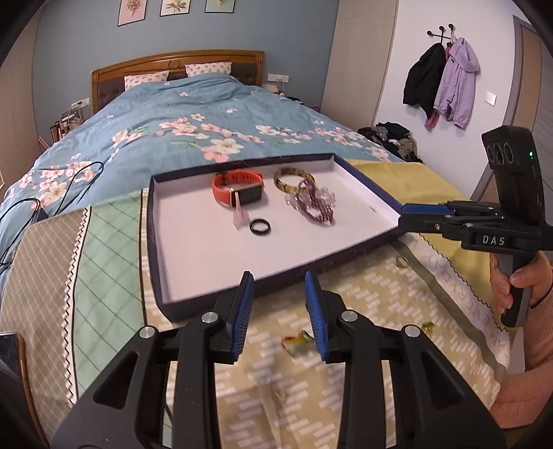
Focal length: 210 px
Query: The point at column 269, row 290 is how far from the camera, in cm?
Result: 16.7cm.
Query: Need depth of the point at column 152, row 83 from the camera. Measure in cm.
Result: 130.5cm.
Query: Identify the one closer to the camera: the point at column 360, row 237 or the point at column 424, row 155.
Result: The point at column 360, row 237.
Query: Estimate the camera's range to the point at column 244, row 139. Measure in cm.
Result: 61.9cm.
